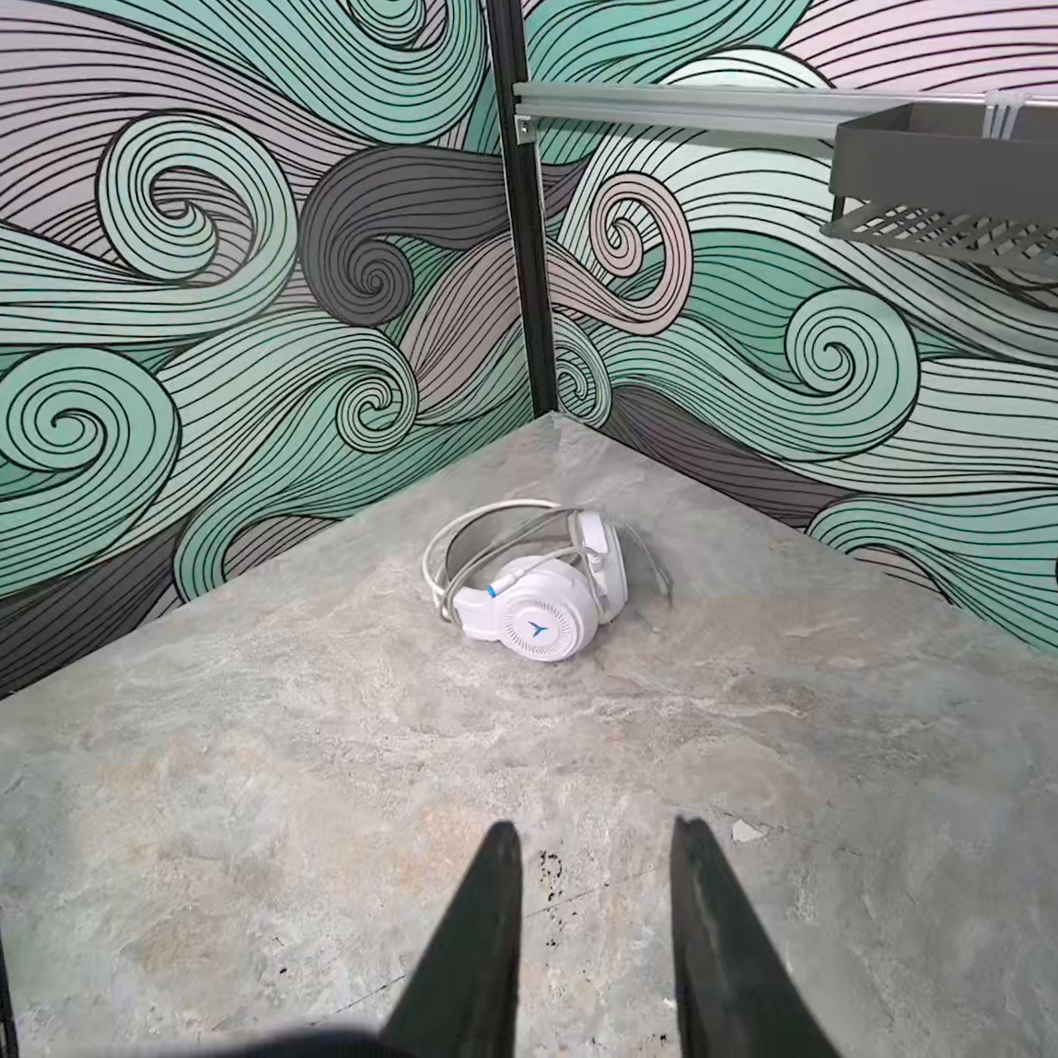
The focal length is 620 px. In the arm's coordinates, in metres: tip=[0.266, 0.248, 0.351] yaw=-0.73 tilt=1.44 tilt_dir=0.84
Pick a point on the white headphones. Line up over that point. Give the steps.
White headphones: at (539, 586)
Spot straight below the gripper: below the picture
Gap right in the picture ≈ -0.048 m
Gap up in the picture ≈ 0.343 m
Picture right, in the arm's axes = (cos(yaw), sin(yaw)) = (cos(-0.73), sin(-0.73)) = (0.745, -0.667)
Picture up, in the arm's axes = (-sin(yaw), cos(yaw)) = (0.667, 0.745)
Move = gap right * picture right + gap up * picture up = -0.048 * (0.745, -0.667) + 0.343 * (0.667, 0.745) = (0.193, 0.288) m
Goal = tip + move = (0.266, 0.248) + (0.193, 0.288) = (0.459, 0.536) m
Length of the move = sqrt(0.193^2 + 0.288^2) = 0.347 m
Already lined up (within 0.02 m)? 0.347 >= 0.02, so no
